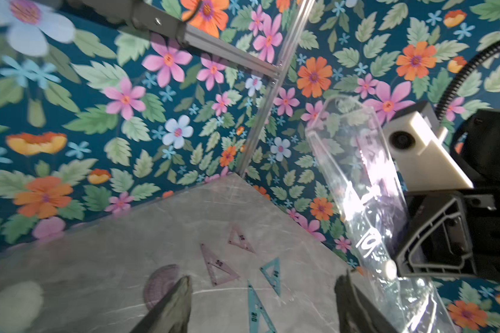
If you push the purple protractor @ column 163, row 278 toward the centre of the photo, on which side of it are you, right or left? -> left
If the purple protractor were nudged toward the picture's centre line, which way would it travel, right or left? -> right
